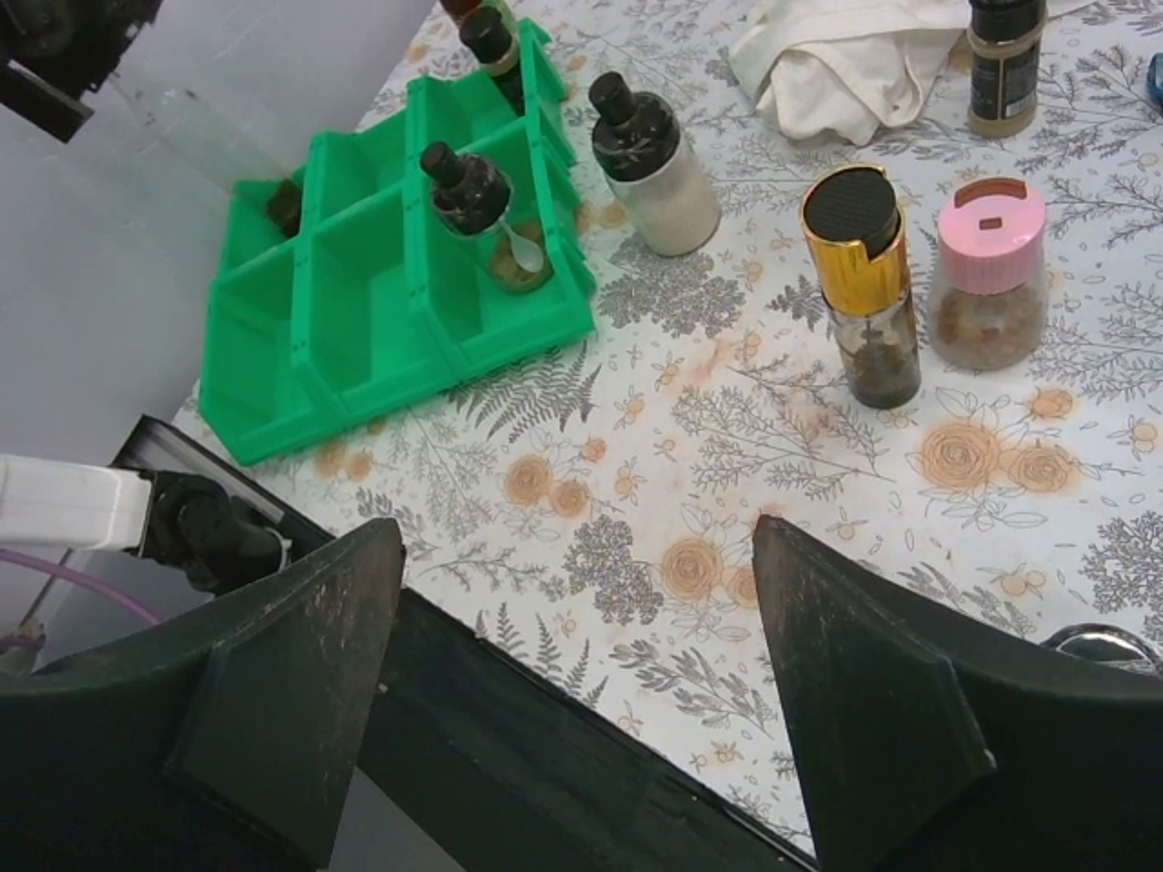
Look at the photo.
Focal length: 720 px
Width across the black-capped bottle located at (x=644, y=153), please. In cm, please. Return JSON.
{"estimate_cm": 6.0}
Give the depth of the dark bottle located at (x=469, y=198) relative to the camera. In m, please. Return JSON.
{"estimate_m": 0.510}
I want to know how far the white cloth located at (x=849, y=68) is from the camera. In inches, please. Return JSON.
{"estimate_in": 19.2}
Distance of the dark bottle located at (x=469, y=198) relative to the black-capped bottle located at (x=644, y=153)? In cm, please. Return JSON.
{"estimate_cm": 13.0}
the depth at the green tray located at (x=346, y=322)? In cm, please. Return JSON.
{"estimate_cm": 64.7}
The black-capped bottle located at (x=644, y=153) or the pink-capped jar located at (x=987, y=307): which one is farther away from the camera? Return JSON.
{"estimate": "black-capped bottle"}
